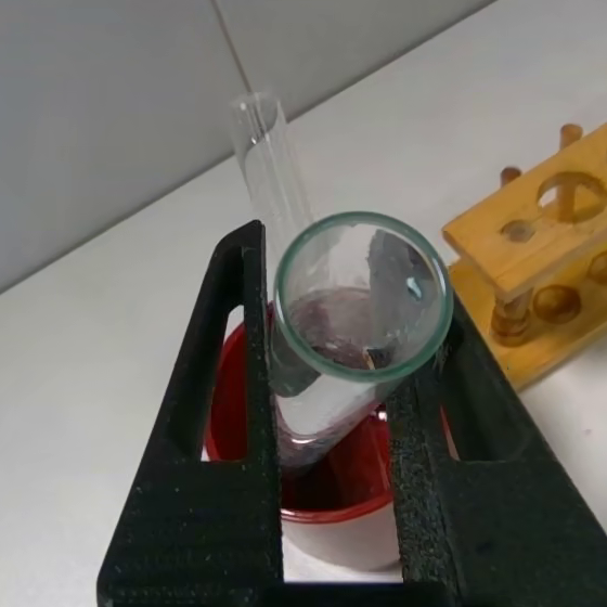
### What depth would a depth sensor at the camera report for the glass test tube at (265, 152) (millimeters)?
415 mm

